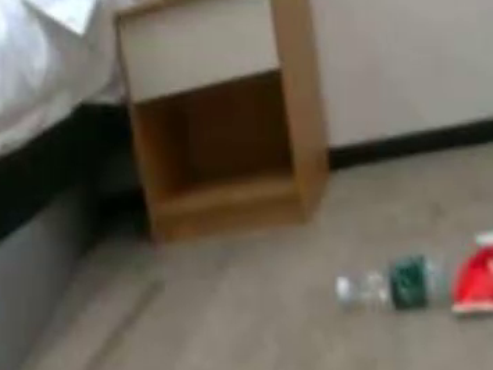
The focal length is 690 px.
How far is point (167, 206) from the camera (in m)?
1.705
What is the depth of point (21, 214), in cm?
138.7
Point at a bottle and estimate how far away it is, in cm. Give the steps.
Location: (415, 283)
Endpoints: (336, 296), (447, 277)
Size in pixels = √((447 - 336)² + (296 - 277)²) = 113 px
Actual size ≈ 18.0 cm
Depth = focal length · actual size / size in pixels = 690 · 18.0 / 113 = 109.9 cm
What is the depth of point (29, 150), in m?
1.401
